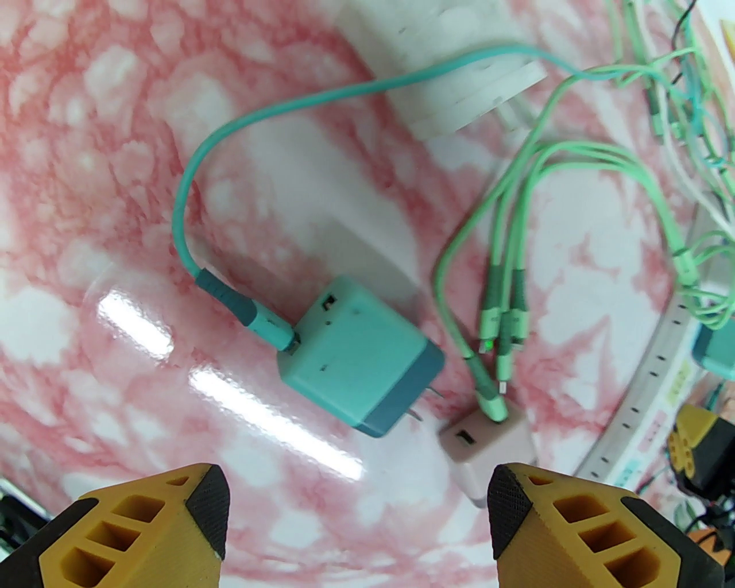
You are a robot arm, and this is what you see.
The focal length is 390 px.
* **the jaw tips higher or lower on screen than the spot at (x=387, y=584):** Higher.
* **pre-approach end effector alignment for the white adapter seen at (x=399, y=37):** Right 2 cm, up 11 cm.
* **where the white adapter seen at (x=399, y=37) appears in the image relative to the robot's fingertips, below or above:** Above.
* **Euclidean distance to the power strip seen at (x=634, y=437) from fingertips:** 23 cm.
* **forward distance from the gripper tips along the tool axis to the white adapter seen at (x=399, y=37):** 6 cm.
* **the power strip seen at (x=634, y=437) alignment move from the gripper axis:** Right 20 cm, down 10 cm.
